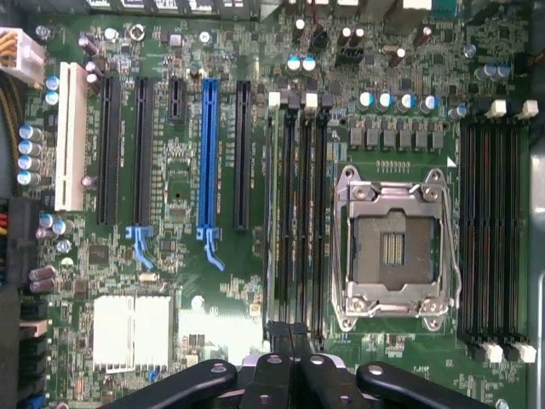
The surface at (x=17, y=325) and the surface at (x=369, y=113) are 9.3 inches apart.
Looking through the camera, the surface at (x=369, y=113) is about 8.4 inches away.
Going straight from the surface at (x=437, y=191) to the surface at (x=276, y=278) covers 4.5 inches.
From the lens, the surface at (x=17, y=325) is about 7.0 inches away.
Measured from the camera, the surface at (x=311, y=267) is 8.2 inches away.
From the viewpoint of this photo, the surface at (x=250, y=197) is 8.2 inches away.
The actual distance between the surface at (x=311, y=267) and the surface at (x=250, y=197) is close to 2.3 inches.
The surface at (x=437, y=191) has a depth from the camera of 8.2 inches.
